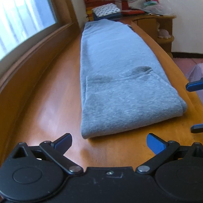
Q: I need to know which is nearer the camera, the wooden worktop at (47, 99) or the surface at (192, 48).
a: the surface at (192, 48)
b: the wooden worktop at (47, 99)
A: b
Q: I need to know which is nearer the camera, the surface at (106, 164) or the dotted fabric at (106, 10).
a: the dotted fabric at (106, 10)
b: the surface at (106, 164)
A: b
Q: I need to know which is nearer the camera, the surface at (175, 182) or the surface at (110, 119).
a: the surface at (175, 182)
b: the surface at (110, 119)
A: a
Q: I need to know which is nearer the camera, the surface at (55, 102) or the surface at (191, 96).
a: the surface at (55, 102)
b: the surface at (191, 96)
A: b
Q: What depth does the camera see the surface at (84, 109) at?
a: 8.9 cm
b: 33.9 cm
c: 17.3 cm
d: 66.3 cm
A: c
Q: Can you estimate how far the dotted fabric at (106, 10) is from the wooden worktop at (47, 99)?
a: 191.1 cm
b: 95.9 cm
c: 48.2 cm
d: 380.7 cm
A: b
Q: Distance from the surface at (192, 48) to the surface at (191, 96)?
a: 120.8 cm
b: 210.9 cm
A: b
